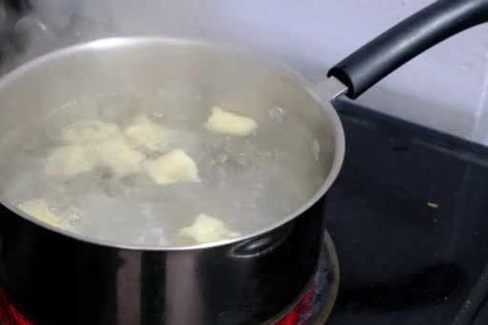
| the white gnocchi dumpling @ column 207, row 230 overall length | 3 cm |
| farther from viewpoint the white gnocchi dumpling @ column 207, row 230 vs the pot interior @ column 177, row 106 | the pot interior |
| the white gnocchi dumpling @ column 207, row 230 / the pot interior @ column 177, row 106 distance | 13 cm |
